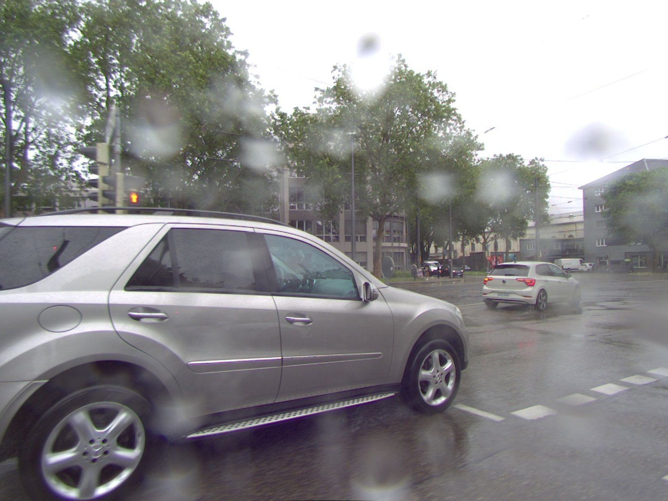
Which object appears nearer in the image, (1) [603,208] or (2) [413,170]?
(2) [413,170]

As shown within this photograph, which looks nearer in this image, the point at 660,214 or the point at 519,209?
the point at 660,214

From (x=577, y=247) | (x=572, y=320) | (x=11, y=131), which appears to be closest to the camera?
(x=572, y=320)

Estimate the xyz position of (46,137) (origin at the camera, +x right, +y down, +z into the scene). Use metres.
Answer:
(-23.81, -9.02, 33.73)

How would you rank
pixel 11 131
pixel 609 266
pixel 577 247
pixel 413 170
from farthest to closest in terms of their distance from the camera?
1. pixel 577 247
2. pixel 609 266
3. pixel 413 170
4. pixel 11 131

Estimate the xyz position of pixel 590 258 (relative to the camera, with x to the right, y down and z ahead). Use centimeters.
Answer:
(4523, 131, 7313)

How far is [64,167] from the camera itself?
99.4 feet

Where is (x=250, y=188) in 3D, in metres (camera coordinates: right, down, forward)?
(-7.62, -5.40, 37.26)

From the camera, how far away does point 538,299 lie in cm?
1201

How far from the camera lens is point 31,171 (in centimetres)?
3273

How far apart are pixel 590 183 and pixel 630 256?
14.1 meters

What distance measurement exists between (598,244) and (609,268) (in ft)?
34.4

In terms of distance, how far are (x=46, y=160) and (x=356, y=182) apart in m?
26.5

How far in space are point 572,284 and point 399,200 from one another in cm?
2743

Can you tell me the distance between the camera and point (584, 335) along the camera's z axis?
7.86 metres

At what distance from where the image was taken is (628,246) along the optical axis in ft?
217

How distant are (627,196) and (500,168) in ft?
54.7

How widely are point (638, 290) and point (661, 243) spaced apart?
5761 centimetres

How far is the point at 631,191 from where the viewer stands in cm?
5353

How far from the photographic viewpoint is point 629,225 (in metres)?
55.6

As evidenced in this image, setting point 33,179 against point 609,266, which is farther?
point 609,266

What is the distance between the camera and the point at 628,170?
188ft

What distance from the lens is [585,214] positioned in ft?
244
